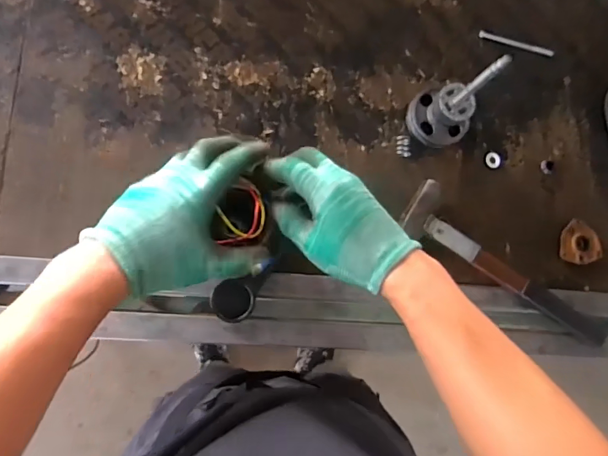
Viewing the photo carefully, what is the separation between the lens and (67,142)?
1.899ft

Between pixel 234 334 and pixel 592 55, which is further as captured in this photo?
pixel 592 55

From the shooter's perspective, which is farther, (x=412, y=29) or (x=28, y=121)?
(x=412, y=29)

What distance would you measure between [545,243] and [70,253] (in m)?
0.64

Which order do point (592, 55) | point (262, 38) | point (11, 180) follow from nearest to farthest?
point (11, 180)
point (262, 38)
point (592, 55)

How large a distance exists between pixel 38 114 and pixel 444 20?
23.91 inches

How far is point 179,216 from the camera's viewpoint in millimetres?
353

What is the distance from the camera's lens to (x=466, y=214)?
2.171ft

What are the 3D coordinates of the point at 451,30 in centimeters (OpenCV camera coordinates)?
(23.1, -30.9, 68.3)

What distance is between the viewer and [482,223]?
25.98 inches

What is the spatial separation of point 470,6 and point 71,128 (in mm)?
620

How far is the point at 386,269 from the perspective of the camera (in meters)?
0.35

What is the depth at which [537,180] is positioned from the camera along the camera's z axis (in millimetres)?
676

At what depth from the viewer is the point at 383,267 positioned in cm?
34.7

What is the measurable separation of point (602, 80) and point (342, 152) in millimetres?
442

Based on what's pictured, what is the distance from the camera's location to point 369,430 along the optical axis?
392mm

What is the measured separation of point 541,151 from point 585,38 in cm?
21.9

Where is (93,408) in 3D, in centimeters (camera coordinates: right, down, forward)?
(-55.3, 47.5, 114.8)

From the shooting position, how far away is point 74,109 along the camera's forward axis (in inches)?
23.04

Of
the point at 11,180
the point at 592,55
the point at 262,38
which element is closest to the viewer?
the point at 11,180

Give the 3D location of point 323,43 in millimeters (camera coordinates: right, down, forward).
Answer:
(28, -273, 645)

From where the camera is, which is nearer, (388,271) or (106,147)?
(388,271)

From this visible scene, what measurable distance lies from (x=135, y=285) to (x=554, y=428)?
1.053ft
